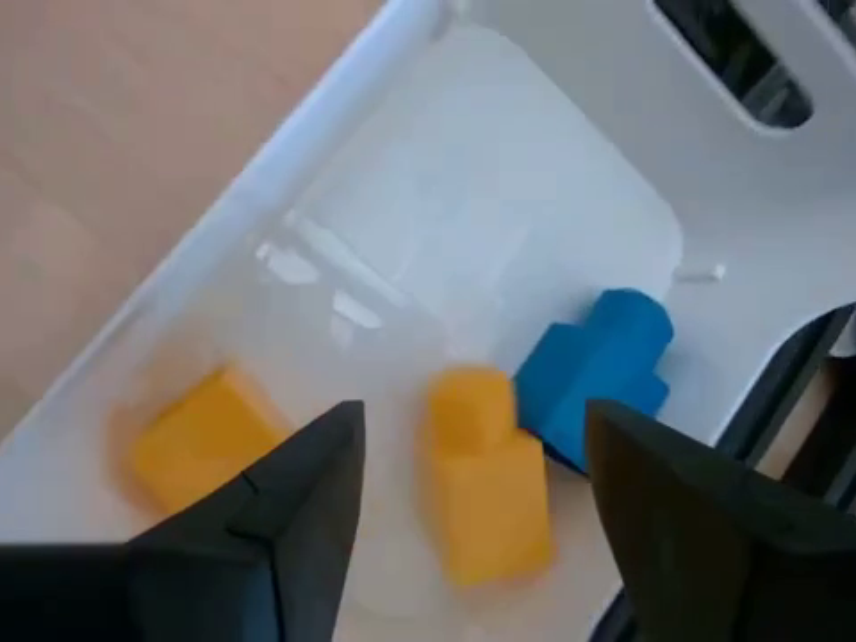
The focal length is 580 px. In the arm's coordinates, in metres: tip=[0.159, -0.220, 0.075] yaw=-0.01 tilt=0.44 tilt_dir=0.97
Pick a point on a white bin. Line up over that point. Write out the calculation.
White bin: pixel (432, 161)
Spot straight below the gripper: (383, 382)
Error right in the picture ≈ 0.015 m
Error up in the picture ≈ 0.073 m
Picture right, in the arm's axes = (cos(yaw), sin(yaw)) = (cos(-0.01), sin(-0.01)) = (1.000, -0.010)
Picture up, in the arm's axes = (-sin(yaw), cos(yaw)) = (0.010, 1.000)
Move = error right × picture right + error up × picture up = 0.015 × (1.000, -0.010) + 0.073 × (0.010, 1.000) = (0.016, 0.073) m
Target = tip + move = (0.159, -0.220) + (0.016, 0.073) = (0.175, -0.147) m
Distance to move = √(0.016² + 0.073²) = 0.075 m
Already lined up (within 0.02 m)? 0.075 ≥ 0.02, so no
